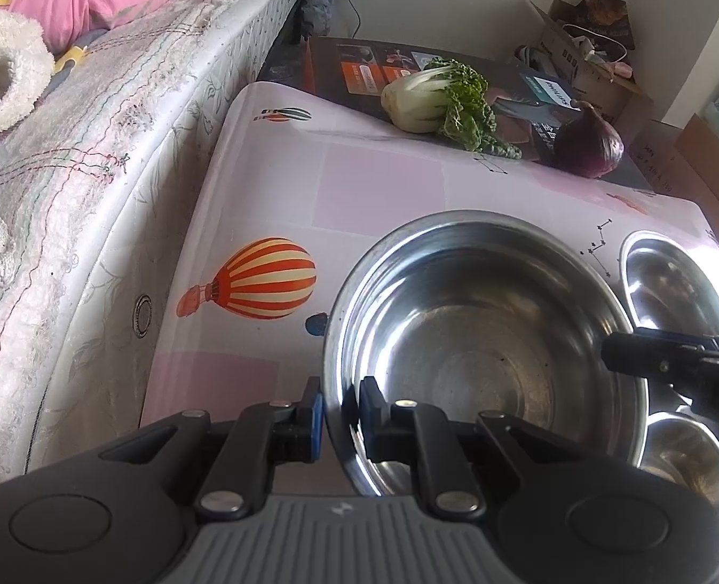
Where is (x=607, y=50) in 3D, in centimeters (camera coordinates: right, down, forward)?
(97.2, -92.4, 110.2)

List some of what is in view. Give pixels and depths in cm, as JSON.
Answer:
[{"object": "bed", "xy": [97, 142], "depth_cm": 23.4}, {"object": "red onion", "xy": [591, 142], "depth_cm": 42.5}, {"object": "bok choy", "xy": [433, 100], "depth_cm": 39.9}, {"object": "large steel bowl", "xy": [487, 334], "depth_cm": 19.8}, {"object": "pink balloon-print table", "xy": [374, 185], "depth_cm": 30.9}]

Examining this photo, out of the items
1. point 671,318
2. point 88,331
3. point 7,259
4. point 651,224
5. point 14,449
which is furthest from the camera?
point 651,224

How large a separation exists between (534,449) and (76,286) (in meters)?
0.264

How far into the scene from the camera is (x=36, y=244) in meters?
0.177

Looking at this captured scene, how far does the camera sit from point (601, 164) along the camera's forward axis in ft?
1.414

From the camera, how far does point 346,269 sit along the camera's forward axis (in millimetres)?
265

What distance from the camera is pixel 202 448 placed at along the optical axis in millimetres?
78

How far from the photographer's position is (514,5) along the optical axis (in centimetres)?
125.6

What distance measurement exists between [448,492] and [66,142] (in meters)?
0.317

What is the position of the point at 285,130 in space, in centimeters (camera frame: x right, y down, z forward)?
(-6.8, -15.1, 34.6)

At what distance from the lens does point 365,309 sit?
16.6 centimetres

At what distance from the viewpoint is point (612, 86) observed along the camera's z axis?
44.56 inches

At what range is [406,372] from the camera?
0.180 m

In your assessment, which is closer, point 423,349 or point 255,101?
point 423,349

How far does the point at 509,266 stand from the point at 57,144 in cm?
31.7

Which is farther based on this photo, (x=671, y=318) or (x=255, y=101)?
(x=255, y=101)

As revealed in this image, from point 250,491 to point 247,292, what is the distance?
0.193 meters
